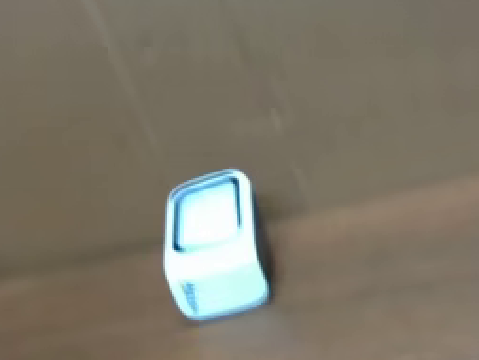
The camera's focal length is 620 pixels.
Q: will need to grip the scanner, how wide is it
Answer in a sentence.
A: The real-world width of the scanner is close to 4 in.
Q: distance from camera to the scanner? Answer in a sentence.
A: Along the camera's viewing axis, the scanner is 22 in out.
